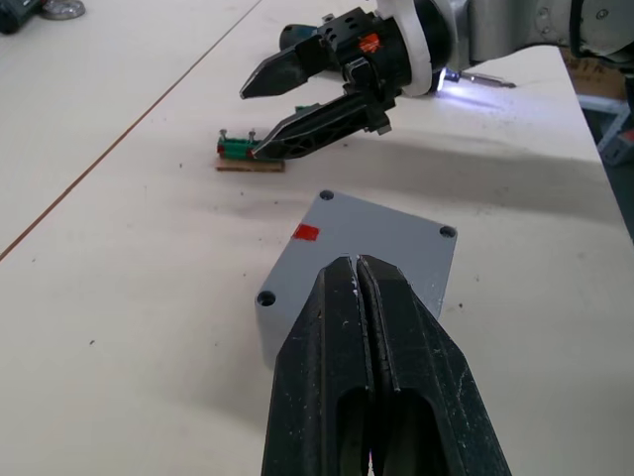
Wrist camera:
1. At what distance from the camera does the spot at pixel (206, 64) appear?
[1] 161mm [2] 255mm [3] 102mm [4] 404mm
4
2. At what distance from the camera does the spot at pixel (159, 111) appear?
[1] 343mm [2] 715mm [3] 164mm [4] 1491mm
1
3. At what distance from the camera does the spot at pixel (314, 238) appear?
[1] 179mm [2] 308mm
1
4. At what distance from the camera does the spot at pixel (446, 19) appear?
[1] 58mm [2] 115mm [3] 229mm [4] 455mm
3
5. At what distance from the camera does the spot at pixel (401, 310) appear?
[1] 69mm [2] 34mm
1
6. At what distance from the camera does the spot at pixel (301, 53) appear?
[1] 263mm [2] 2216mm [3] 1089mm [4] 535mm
1
